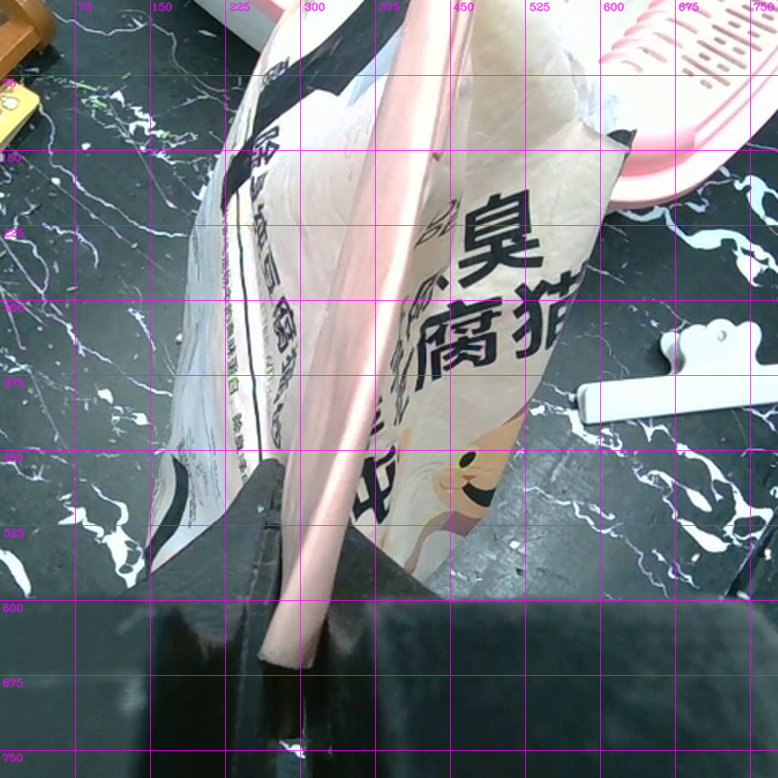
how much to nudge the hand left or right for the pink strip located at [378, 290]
Right 0.5 inches
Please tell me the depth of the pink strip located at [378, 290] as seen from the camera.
3.6 inches
